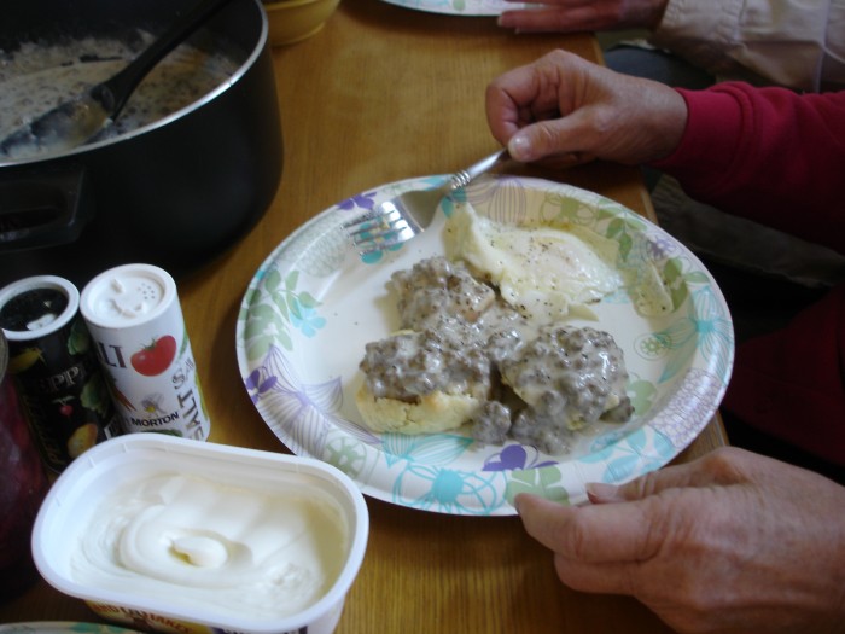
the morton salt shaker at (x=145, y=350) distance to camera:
47.4 cm
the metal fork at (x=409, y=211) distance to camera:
64.9 cm
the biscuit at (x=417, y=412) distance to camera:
53.2 cm
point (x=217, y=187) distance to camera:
55.7 cm
